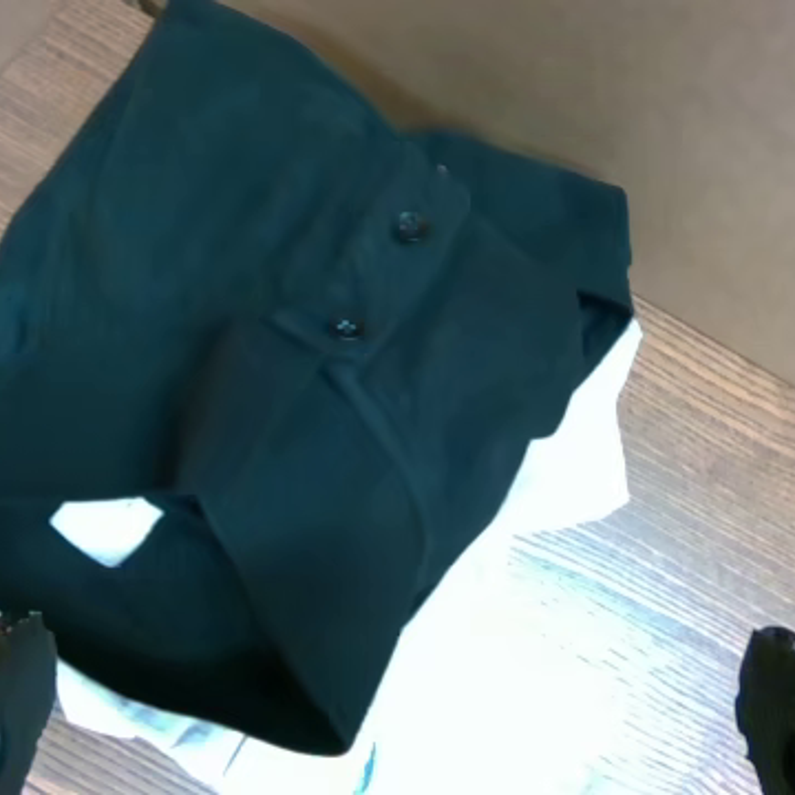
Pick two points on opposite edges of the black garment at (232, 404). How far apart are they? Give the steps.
Actual span ~ 20.4 cm
Opposite edges: (65, 660), (408, 137)
Apparent span = sqrt((408 - 65)**2 + (660 - 137)**2) = 625 px
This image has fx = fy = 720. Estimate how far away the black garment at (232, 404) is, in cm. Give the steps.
Distance from the camera = focal length * actual span / apparent span = 720 * 20.4 / 625 = 23.5 cm
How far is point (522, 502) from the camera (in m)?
0.319
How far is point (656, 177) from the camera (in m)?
0.332
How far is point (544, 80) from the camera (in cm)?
31.3
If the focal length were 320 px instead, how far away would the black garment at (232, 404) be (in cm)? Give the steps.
Distance from the camera = focal length * actual span / apparent span = 320 * 20.4 / 625 = 10.4 cm
